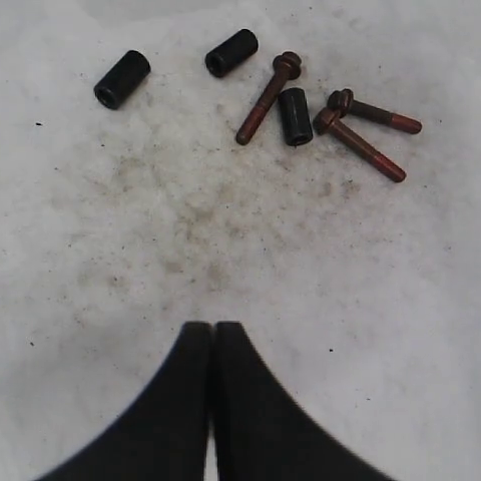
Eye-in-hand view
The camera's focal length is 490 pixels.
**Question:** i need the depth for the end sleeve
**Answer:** About 28.6 cm.

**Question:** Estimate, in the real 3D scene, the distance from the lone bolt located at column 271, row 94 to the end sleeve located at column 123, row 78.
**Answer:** About 9.7 cm.

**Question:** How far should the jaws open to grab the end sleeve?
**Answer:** About 1.7 cm.

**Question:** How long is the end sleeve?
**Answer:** About 3.8 cm.

